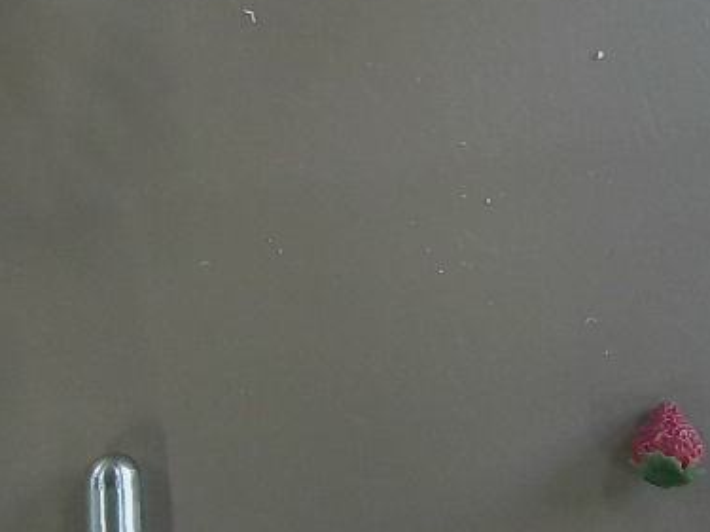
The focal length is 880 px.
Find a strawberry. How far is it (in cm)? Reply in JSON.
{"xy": [669, 447], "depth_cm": 39.2}
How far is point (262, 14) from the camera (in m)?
0.435
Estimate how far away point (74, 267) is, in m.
0.405
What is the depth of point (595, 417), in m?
0.415
